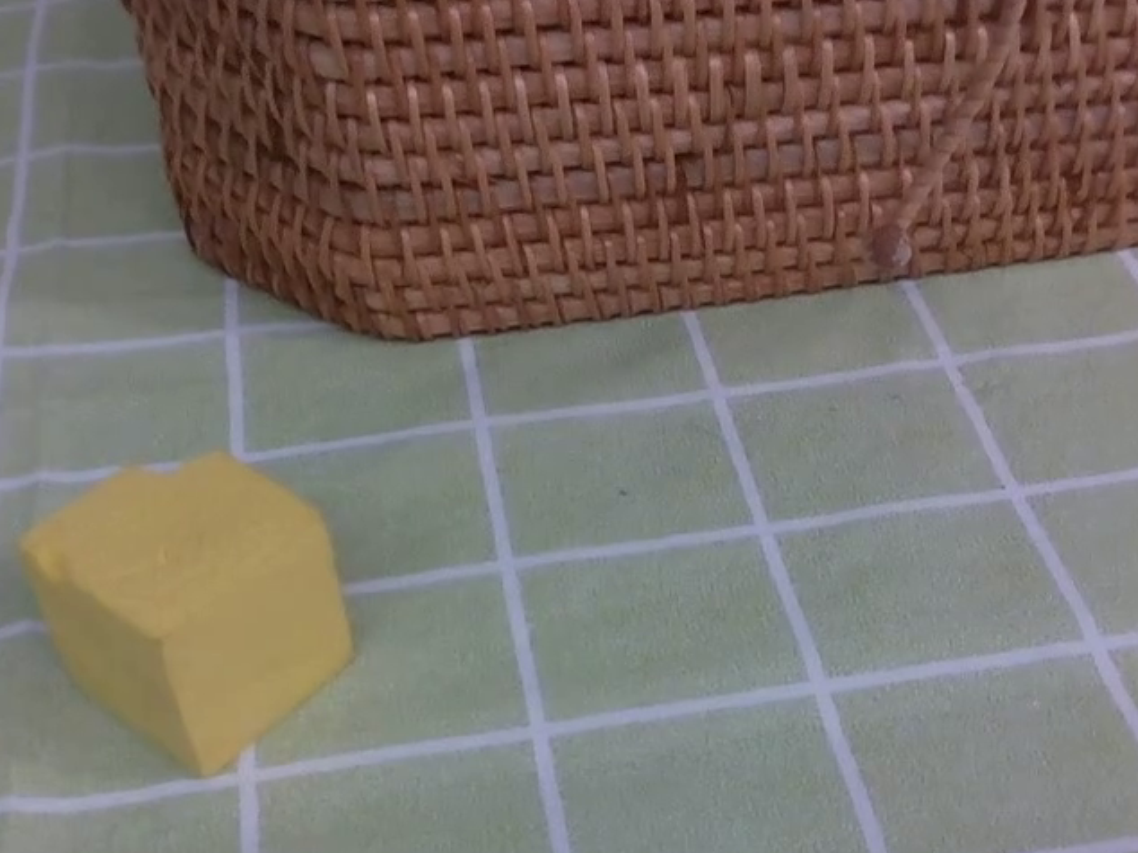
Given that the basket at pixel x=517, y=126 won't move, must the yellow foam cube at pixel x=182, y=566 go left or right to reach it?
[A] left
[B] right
[B]

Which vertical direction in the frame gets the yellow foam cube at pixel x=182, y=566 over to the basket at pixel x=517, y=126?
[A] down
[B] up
[B]

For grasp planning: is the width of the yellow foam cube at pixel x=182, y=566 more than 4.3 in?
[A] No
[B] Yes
[A]

